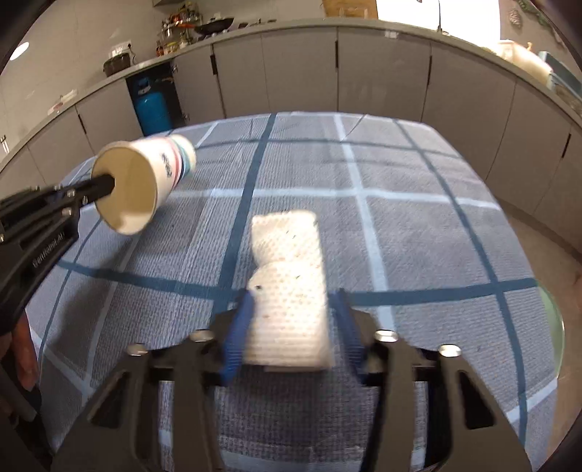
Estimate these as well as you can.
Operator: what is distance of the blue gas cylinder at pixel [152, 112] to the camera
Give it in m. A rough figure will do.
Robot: 1.30 m.
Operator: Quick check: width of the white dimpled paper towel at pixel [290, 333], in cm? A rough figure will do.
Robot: 4 cm.
